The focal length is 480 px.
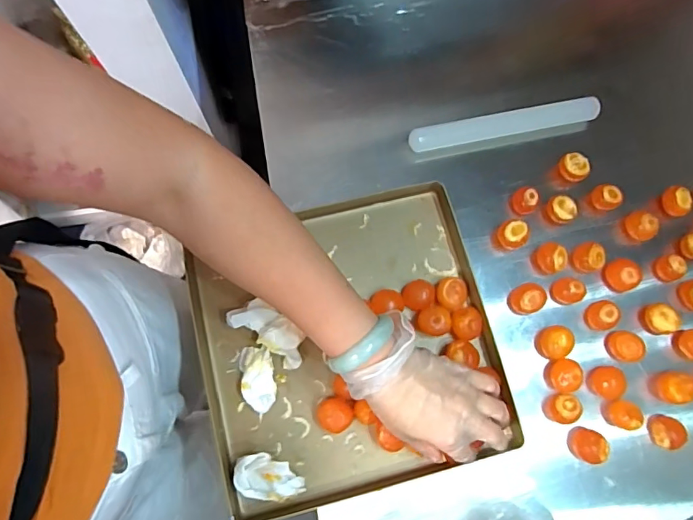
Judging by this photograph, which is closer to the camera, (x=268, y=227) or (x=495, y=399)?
(x=268, y=227)

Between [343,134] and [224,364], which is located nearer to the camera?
[224,364]

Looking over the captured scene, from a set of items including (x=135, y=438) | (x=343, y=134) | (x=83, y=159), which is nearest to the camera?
(x=83, y=159)

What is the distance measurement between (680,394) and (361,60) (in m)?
0.76

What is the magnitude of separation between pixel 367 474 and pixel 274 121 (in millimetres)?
798

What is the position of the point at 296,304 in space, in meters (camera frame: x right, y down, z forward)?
(-0.035, 0.031, 0.340)

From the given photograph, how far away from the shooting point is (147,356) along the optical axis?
1.409 feet

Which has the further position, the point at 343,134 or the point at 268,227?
the point at 343,134

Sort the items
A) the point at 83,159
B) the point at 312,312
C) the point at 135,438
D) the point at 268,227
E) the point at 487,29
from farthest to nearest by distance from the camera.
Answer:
the point at 487,29, the point at 135,438, the point at 312,312, the point at 268,227, the point at 83,159

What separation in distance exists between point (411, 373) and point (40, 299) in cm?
28.0

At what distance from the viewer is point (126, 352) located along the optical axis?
396 millimetres

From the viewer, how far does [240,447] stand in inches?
18.29

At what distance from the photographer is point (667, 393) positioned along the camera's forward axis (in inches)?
18.98

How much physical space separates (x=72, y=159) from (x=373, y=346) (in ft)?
0.77

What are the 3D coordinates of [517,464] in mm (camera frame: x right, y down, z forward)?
(382, 458, 1069)

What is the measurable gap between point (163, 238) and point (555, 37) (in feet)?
3.36

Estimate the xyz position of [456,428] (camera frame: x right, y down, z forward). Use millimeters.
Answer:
(88, 134, 381)

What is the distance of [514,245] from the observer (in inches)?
20.09

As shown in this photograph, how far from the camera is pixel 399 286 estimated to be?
0.51m

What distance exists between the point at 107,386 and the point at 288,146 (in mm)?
837

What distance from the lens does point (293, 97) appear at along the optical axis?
1.00 metres

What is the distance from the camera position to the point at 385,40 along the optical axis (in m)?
0.89

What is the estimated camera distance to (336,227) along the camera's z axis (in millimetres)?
520
